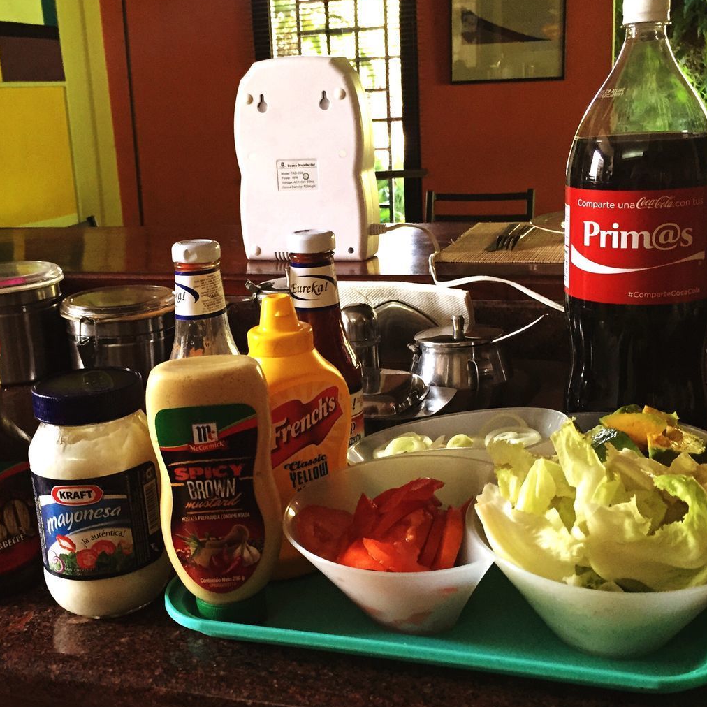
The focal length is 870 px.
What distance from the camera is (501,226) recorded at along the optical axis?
1574 mm

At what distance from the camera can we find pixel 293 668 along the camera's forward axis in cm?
56

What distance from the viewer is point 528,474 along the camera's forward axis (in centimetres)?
56

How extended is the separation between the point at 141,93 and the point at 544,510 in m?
4.56

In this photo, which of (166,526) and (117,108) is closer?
(166,526)

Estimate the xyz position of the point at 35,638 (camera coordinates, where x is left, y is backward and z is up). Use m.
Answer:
(0.22, -0.60, -0.20)

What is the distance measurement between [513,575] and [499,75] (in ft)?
13.5

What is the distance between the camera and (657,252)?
74cm

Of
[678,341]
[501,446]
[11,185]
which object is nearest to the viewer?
[501,446]

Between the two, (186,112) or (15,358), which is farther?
(186,112)

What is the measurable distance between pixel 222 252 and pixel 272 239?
0.18 metres

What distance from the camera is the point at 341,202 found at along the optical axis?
1.30 m

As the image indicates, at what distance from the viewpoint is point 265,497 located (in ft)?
1.93

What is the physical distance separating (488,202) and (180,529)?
4.09 meters

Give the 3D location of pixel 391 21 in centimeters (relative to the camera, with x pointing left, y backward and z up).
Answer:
(-19, -448, 170)

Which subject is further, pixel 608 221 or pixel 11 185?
pixel 11 185

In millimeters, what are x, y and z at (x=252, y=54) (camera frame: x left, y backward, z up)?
(542, -4669, 1601)

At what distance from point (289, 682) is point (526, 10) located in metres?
4.17

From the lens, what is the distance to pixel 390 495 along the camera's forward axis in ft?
2.03

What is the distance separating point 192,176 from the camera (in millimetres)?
4774

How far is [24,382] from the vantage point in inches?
45.5

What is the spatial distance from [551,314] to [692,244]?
388 millimetres

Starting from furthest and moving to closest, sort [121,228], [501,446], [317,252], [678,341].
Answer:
[121,228], [678,341], [317,252], [501,446]
